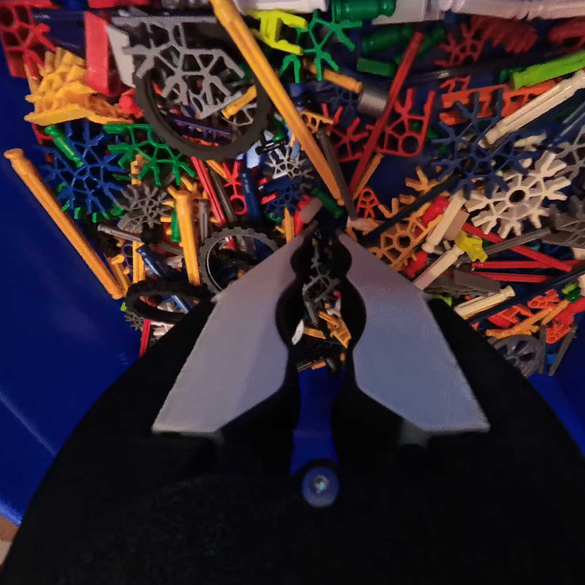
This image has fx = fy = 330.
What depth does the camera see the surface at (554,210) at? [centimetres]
About 12.5 cm.
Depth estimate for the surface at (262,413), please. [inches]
About 2.7 in.
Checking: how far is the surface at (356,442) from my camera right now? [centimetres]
About 17.2 cm.
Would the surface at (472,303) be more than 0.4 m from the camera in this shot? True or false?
False.
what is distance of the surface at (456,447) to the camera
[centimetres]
About 5.9 cm.
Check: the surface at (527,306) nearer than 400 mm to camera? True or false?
True.
